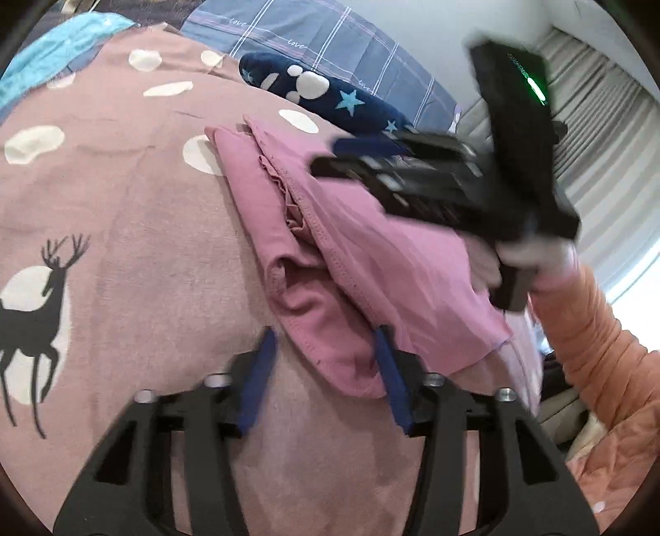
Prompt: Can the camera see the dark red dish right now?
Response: No.

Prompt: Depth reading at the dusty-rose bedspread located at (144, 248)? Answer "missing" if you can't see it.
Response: About 10.5 cm.

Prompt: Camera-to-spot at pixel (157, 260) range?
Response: About 10.6 cm.

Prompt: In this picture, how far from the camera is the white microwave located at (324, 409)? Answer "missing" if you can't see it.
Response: missing

